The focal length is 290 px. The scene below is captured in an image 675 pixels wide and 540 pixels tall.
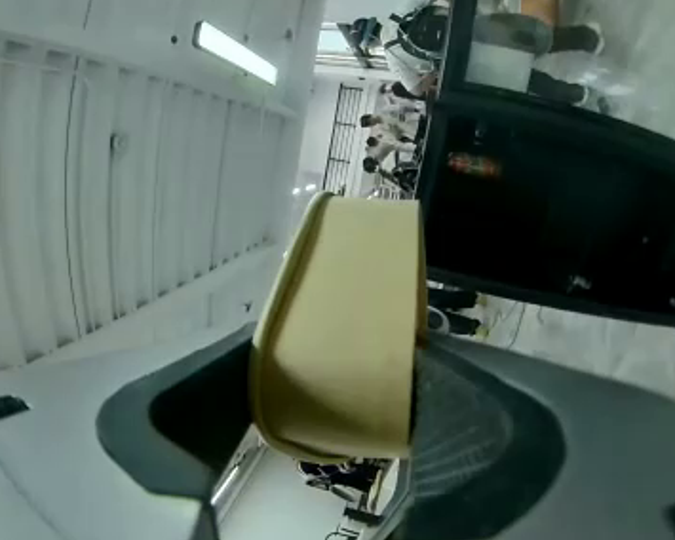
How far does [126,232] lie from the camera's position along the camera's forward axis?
5.771 feet

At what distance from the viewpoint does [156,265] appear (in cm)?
217.1

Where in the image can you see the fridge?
[590,225]

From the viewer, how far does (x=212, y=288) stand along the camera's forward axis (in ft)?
9.433

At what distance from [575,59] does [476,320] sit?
2.548 metres

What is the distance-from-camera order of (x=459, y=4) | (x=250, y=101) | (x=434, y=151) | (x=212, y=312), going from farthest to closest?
1. (x=212, y=312)
2. (x=250, y=101)
3. (x=434, y=151)
4. (x=459, y=4)

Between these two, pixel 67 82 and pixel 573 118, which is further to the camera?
pixel 67 82

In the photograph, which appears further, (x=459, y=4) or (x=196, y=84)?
(x=196, y=84)

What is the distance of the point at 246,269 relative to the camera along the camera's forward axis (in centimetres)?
343.5

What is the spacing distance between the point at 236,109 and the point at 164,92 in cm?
92.3

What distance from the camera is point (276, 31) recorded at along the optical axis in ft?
7.994

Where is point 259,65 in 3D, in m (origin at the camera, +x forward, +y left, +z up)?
(1.956, 0.670, 1.699)

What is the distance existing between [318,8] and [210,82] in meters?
2.194

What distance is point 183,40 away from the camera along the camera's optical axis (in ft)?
4.866

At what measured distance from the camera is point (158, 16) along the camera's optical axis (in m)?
1.203

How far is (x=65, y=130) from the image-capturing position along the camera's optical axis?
1.056 meters

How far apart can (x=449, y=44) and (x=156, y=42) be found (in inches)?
80.58

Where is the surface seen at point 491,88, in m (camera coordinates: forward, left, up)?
(0.357, -0.248, 0.269)
